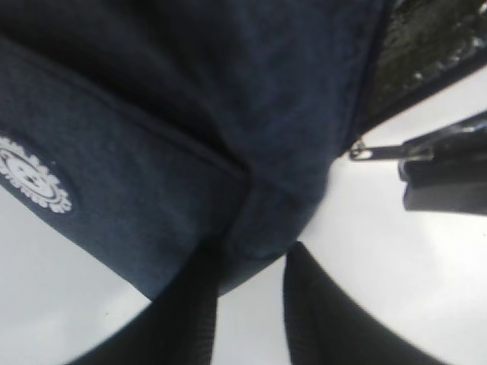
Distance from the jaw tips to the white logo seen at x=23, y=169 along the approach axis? Something like 0.6 in.
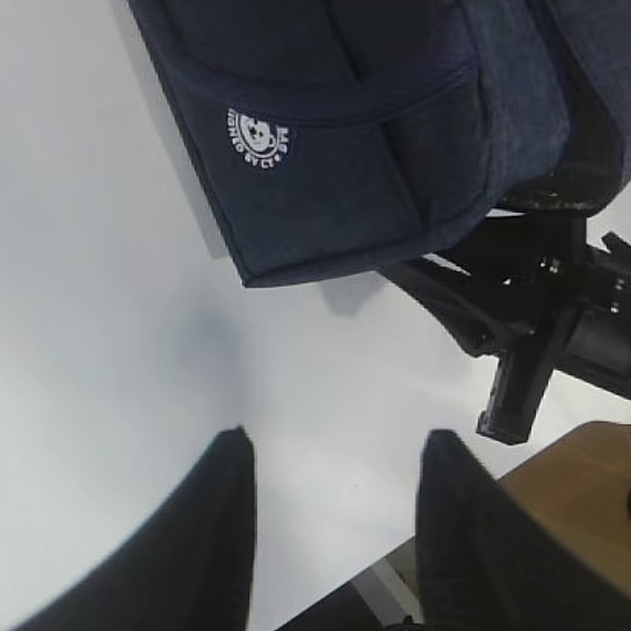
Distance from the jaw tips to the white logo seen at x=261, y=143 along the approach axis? Something like 8.6 in.
